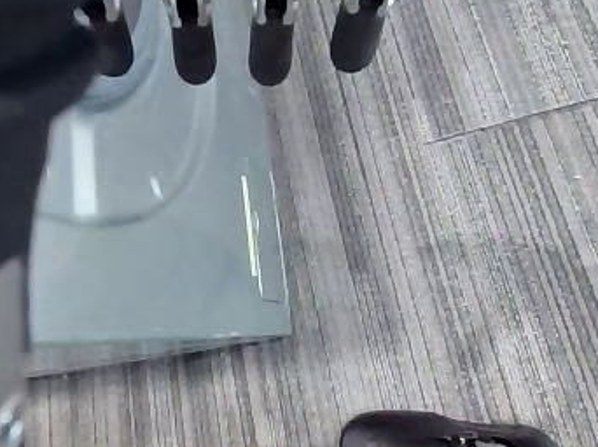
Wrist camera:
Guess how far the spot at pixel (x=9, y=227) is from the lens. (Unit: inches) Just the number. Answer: 2.7
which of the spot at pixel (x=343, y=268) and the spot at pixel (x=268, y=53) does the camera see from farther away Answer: spot at pixel (x=343, y=268)
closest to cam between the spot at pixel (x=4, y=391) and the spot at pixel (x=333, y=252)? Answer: spot at pixel (x=4, y=391)
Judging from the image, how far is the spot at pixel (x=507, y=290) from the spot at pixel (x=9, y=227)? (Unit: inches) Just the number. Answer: 20.8
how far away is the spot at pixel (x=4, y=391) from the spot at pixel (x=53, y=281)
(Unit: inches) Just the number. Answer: 4.6
